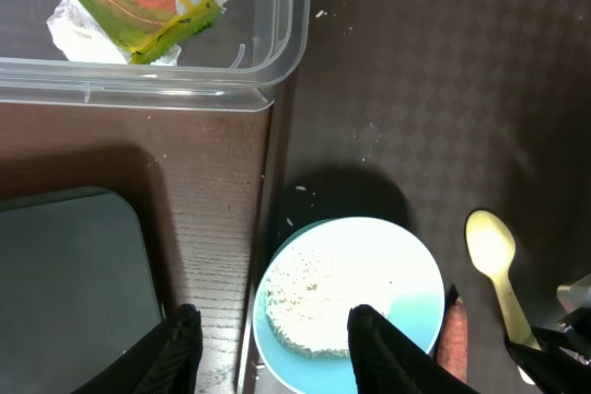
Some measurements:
L/R offset to the white bowl at [423, 287] from the tips in centimetres? Answer in JSON. Use signs: + is right.
=> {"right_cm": 9.9}
Left or right of the claw is the black tray at [31, 286]? Answer in JSON.
=> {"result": "left"}
What left-right and up-down translation of the end effector aligns it with the yellow-green wrapper at [145, 23], leaving depth alone in centimetres? Answer in JSON. Use signs: + is right and up.
=> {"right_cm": -6.3, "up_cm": 7.3}
